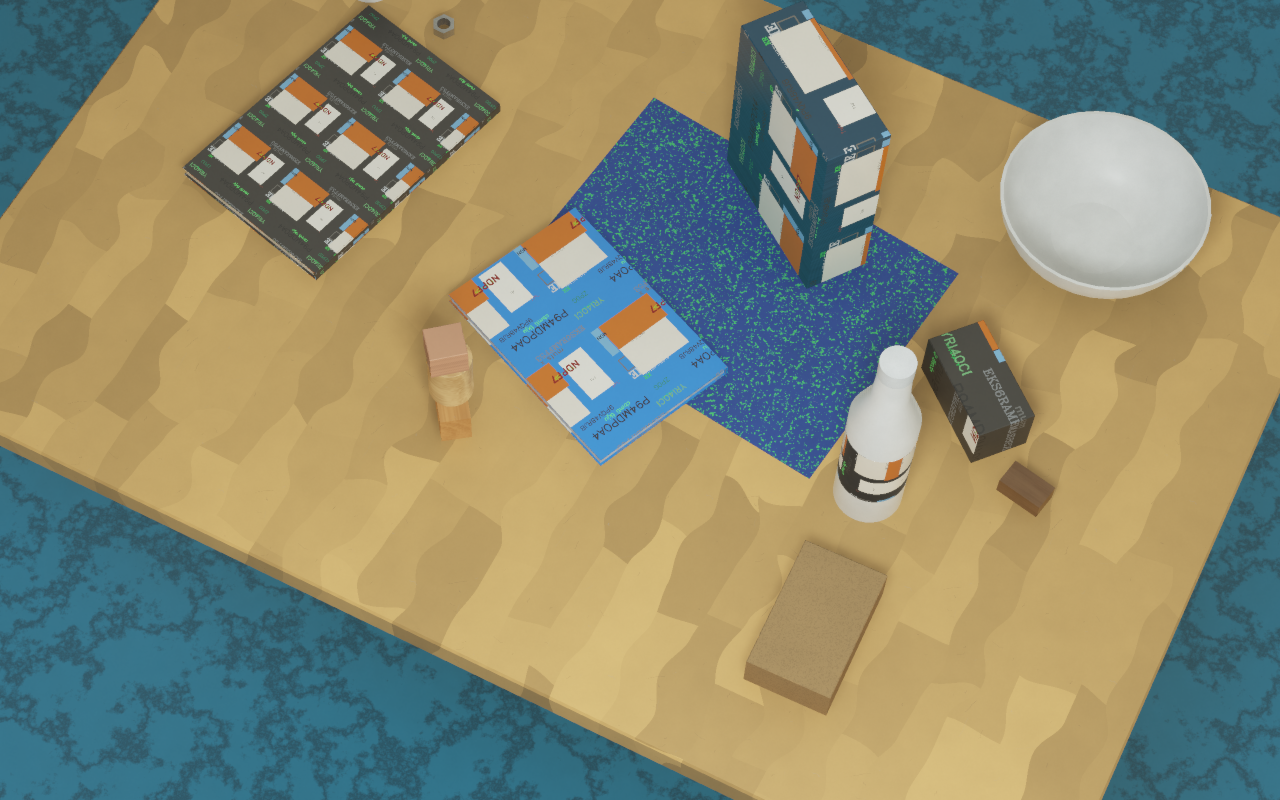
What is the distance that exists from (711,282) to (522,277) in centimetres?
17.0

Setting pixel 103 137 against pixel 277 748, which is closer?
pixel 103 137

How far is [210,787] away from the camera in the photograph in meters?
3.011

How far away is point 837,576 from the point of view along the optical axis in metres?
2.211

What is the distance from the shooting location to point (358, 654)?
3092 mm

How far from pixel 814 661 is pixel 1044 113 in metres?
1.479

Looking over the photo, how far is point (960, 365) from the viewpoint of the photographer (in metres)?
2.293

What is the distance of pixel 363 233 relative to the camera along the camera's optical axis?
2394mm

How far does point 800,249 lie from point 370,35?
18.29 inches

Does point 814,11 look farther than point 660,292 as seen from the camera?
Yes

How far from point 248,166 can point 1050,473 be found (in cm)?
77.1

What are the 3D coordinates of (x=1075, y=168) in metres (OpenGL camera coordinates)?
(0.398, 0.212, -2.433)

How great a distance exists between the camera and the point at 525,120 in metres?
2.463

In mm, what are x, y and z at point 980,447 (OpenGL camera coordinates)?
(293, -41, -2286)

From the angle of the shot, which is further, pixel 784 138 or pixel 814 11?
pixel 814 11

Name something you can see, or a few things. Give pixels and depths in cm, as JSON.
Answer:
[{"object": "box", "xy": [977, 391], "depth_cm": 228.2}]

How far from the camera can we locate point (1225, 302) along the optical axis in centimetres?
239.3

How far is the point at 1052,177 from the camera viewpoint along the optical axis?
242.9 cm
